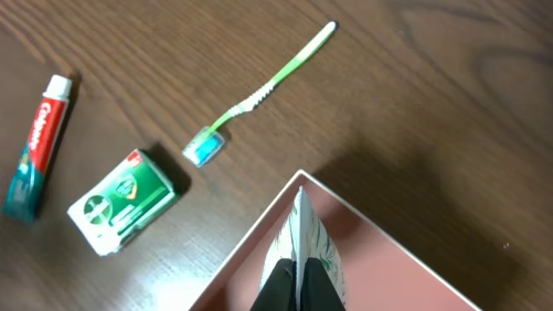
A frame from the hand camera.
camera-to-point (419, 270) minus camera-to-point (325, 296)? Answer in millimeters. -> It's 234 millimeters deeper.
Could you estimate how far point (493, 109) is from the camera? Answer in millimeters. -> Estimated at 311 millimeters.
Point (459, 208) — depth? Answer in millimeters. -> 306 millimeters, roughly.
Is distance camera to point (115, 189) smaller than 500 millimeters? (yes/no) -> Yes.
Estimate how far from the lens point (369, 182) is. Answer in millimeters. -> The camera is 321 millimeters from point (369, 182).
